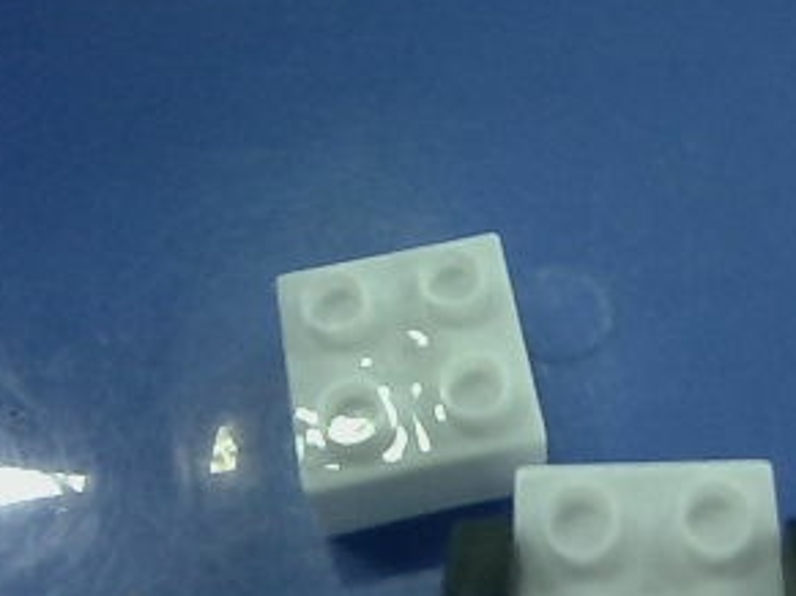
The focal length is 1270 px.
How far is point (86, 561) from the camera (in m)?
0.18
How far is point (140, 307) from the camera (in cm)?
19.9
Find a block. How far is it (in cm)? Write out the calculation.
Pixel: (414, 395)
Opposite edges: (382, 254), (433, 509)
Apparent span = sqrt((433 - 382)^2 + (509 - 254)^2) = 260 px
Actual span ≈ 3.6 cm
Distance = focal length * actual span / apparent span = 1270 * 3.6 / 260 = 17.6 cm
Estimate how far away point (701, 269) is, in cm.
20.3
